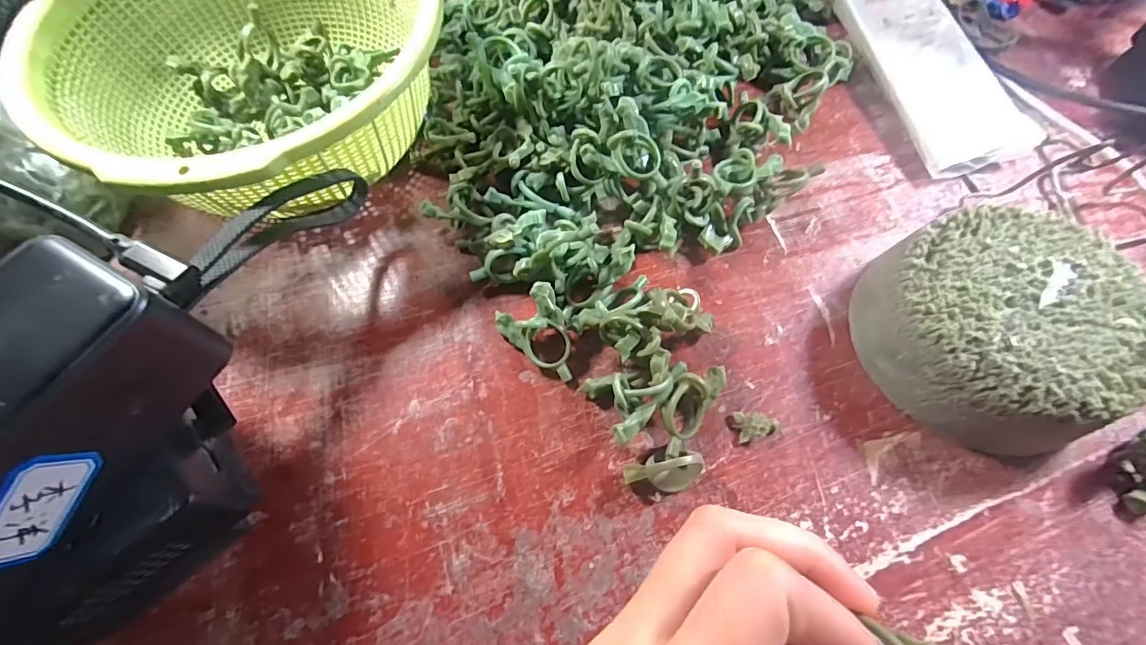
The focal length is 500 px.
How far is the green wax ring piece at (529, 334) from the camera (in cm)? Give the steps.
Endpoints: (539, 281), (566, 382)
True size ≈ 5.0 cm
Size in the image = √((566 − 539)² + (382 − 281)²) = 105 px
Depth = focal length × true size / size in the image = 500 × 5.0 / 105 = 23.8 cm
